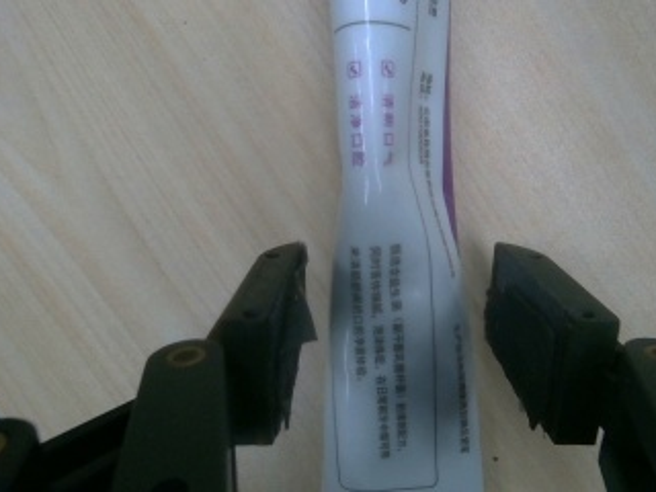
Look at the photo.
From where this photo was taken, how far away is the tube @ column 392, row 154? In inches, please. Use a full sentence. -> Looking through the camera, the tube @ column 392, row 154 is about 3.6 inches away.
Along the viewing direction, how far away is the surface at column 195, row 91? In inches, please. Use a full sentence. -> The surface at column 195, row 91 is at a depth of 4.8 inches.
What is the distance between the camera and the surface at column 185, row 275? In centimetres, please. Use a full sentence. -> The surface at column 185, row 275 has a depth from the camera of 12.8 centimetres.
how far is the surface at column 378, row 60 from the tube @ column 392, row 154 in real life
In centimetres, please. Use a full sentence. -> As the crow flies, the tube @ column 392, row 154 to the surface at column 378, row 60 is 1.9 centimetres.
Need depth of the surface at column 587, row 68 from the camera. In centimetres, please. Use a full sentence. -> The camera sees the surface at column 587, row 68 at a depth of 10.5 centimetres.
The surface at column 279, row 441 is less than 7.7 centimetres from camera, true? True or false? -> False.
